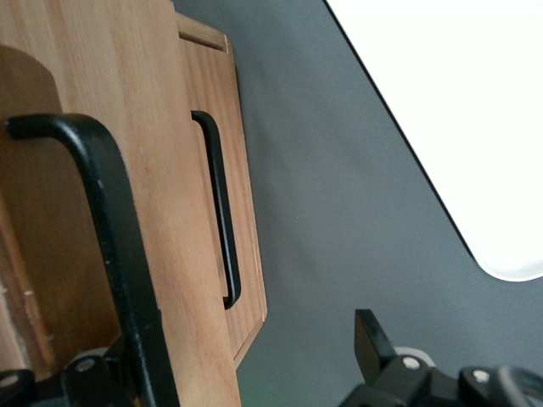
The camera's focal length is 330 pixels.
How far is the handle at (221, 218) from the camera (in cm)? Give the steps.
Physical span ≈ 16.1 cm
Edge pixels: (203, 111), (236, 301)
Span in pixels = √((236 − 203)² + (301 − 111)²) = 193 px
Depth = focal length × physical span / span in pixels = 330 × 16.1 / 193 = 27.5 cm
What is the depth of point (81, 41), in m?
0.14
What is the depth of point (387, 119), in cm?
32.7
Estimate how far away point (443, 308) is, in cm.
36.1
